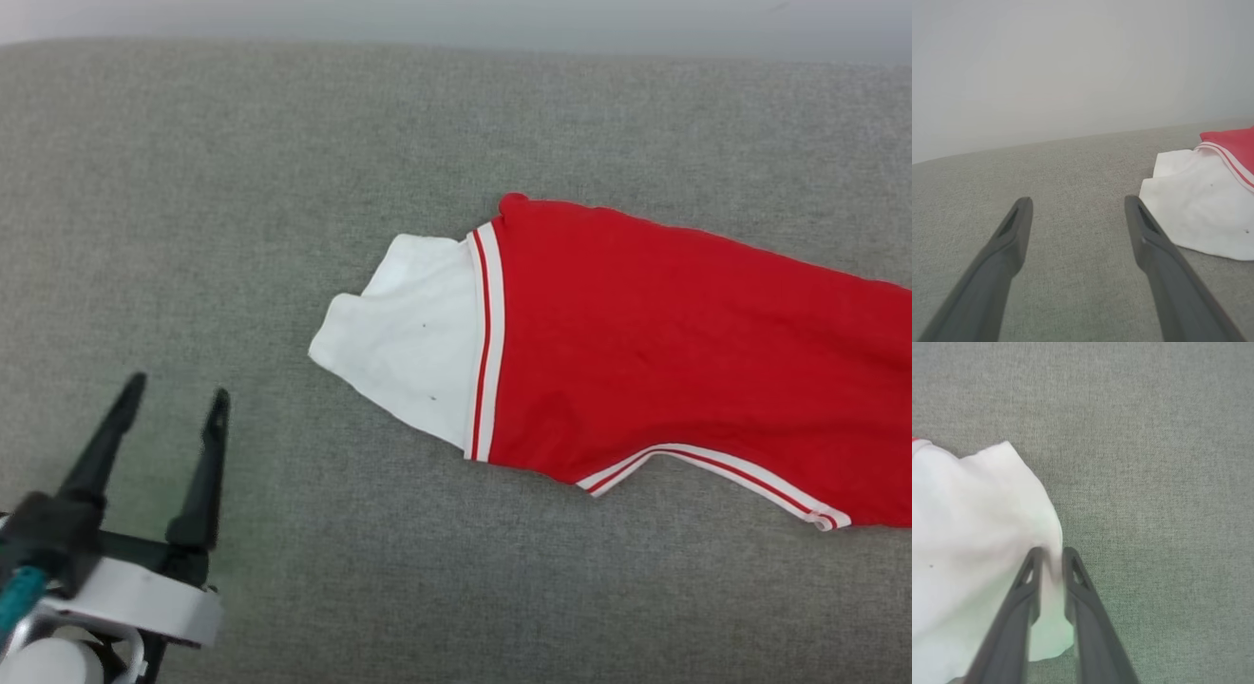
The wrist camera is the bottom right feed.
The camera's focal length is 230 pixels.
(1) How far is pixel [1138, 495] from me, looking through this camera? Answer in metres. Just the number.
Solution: 0.146
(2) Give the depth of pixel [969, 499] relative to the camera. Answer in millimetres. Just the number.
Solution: 107
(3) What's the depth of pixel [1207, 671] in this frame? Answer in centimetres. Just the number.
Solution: 13.8
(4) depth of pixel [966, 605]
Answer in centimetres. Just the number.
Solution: 10.4
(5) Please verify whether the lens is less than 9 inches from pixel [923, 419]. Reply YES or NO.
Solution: YES
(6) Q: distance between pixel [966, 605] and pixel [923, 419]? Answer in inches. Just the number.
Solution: 4.3
